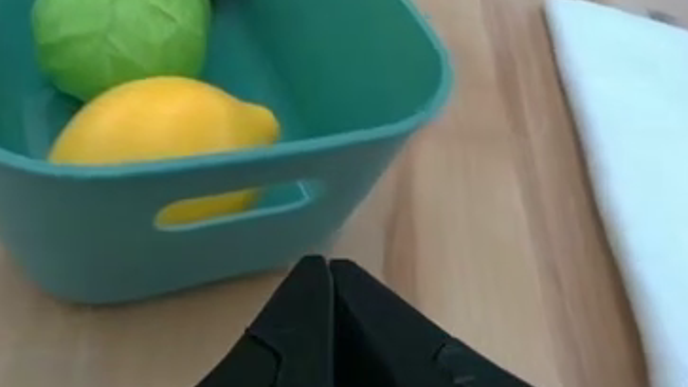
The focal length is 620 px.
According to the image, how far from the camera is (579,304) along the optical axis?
181 millimetres

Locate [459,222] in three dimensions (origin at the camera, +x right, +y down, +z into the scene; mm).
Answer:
(34, 9, 189)

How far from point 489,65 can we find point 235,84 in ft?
0.36

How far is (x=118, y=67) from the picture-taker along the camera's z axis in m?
0.16

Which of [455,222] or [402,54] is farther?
[455,222]

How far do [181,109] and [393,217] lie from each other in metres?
0.08

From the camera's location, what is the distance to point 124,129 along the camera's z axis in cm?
12.5

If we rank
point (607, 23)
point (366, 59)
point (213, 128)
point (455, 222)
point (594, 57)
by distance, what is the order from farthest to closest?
point (607, 23) → point (594, 57) → point (455, 222) → point (366, 59) → point (213, 128)

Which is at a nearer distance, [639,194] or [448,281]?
[448,281]

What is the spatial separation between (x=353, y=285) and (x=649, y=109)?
0.623 ft

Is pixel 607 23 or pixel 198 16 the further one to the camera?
pixel 607 23

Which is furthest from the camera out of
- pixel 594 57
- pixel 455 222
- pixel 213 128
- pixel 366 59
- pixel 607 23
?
pixel 607 23

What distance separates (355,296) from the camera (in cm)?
9.1

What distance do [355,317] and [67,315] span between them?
0.08 meters

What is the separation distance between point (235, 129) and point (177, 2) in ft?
0.17

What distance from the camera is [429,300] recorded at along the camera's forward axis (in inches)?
6.57

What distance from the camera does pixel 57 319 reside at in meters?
0.13

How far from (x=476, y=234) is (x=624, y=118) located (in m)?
0.09

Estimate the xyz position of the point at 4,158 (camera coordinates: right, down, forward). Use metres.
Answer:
(-0.049, -0.005, 0.084)

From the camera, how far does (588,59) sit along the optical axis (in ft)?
0.85

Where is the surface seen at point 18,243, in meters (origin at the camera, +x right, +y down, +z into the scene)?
(-0.061, 0.010, 0.109)

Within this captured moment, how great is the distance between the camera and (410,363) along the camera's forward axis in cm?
7.0

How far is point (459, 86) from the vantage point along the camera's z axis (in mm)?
236
